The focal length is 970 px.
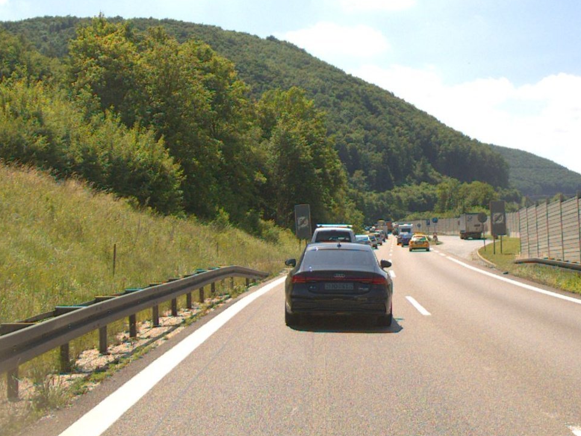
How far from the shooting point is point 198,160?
63.8 meters

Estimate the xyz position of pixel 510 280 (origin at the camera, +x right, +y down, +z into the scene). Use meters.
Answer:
(7.82, 2.11, 34.42)

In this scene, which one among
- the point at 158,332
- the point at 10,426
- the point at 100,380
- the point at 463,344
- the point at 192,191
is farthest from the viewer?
the point at 192,191

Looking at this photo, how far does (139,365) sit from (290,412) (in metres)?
3.47

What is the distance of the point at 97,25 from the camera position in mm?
71588

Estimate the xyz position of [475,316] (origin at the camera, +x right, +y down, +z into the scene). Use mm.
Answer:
(3691, 1873, 19273)

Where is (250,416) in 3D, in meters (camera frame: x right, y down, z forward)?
(-0.34, 1.62, 8.33)

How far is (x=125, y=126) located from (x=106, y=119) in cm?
404

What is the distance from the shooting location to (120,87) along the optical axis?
66.3m

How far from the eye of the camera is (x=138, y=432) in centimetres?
779

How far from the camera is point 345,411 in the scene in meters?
8.59

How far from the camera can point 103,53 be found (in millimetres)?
65537

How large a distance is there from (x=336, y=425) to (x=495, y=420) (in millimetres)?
1375

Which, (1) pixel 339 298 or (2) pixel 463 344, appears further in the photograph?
(1) pixel 339 298

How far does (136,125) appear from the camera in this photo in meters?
58.6

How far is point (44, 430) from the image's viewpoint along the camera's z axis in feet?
25.2

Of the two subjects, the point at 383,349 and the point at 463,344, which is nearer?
the point at 383,349

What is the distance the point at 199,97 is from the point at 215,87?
11.2m

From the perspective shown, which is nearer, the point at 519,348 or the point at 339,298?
the point at 519,348

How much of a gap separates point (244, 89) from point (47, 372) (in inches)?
2763

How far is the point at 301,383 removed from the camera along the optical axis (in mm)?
10251

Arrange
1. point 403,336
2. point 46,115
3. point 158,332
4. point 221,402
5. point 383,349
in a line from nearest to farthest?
point 221,402, point 383,349, point 403,336, point 158,332, point 46,115

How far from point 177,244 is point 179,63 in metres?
28.5
